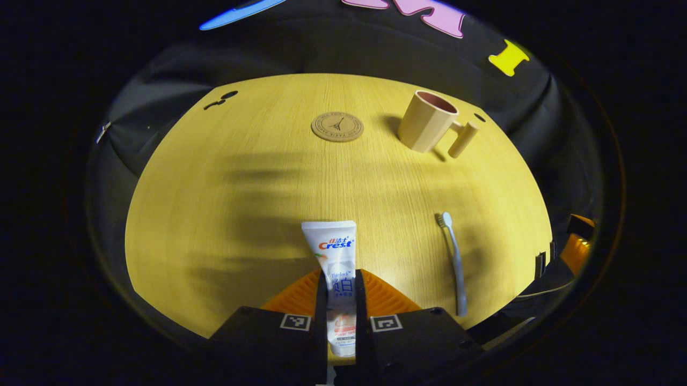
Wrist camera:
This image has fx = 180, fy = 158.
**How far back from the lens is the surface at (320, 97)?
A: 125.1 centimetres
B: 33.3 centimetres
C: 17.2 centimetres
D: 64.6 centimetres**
B: 33.3 centimetres

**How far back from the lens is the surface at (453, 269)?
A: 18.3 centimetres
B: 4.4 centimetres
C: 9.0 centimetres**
A: 18.3 centimetres

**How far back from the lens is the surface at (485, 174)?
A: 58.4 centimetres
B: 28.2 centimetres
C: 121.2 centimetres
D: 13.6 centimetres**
B: 28.2 centimetres

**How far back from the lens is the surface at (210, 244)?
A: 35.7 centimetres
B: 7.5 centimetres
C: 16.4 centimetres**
C: 16.4 centimetres

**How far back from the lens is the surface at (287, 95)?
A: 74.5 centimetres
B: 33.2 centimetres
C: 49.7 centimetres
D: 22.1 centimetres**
B: 33.2 centimetres

